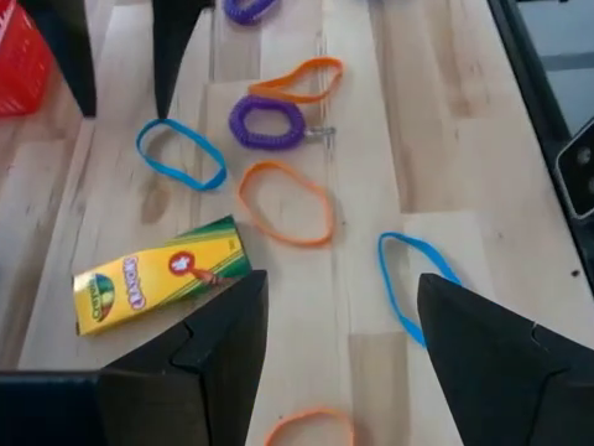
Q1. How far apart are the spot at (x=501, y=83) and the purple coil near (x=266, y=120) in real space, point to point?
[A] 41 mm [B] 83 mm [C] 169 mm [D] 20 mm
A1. C

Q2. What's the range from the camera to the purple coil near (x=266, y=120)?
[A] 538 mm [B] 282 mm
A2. B

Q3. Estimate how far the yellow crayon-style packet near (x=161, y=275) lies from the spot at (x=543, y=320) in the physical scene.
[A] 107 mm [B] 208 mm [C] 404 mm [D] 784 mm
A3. B

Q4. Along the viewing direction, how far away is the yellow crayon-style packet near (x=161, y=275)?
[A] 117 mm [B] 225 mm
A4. B

